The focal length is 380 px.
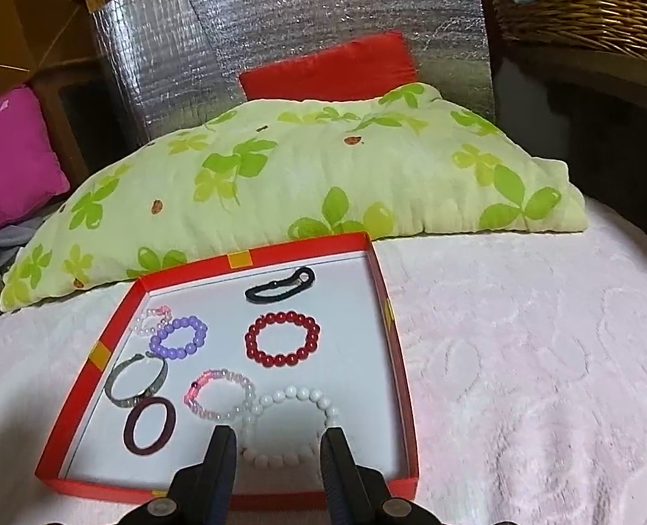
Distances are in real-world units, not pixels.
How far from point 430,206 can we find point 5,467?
0.510 meters

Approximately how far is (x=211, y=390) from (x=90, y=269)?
0.313 m

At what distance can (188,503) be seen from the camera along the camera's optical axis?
69 mm

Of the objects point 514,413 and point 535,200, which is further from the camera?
point 535,200

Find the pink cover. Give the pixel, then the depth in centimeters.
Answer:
(542, 396), 22.4 centimeters

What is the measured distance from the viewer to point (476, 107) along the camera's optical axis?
2.724ft

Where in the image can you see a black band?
(280, 286)

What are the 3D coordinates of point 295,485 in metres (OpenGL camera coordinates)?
(-0.014, -0.129, -0.190)

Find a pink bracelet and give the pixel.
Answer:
(220, 399)

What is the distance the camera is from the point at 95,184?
51.3cm

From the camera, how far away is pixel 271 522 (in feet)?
0.567

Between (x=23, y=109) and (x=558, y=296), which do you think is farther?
(x=23, y=109)

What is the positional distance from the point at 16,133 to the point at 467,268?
0.941m

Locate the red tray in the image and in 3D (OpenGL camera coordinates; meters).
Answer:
[402,372], at (0.052, -0.068, -0.230)

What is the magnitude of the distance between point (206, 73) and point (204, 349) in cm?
84.4

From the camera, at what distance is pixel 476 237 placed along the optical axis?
412mm

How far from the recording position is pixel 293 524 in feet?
0.560

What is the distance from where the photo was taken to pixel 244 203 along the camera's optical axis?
0.429 m

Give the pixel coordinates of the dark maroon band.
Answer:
(149, 423)

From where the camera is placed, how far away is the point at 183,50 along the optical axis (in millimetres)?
841

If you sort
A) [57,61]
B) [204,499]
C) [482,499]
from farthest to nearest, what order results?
[57,61]
[482,499]
[204,499]

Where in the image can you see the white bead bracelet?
(291, 427)

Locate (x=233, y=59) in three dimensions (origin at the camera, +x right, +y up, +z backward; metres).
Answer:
(-0.209, 0.539, -0.856)
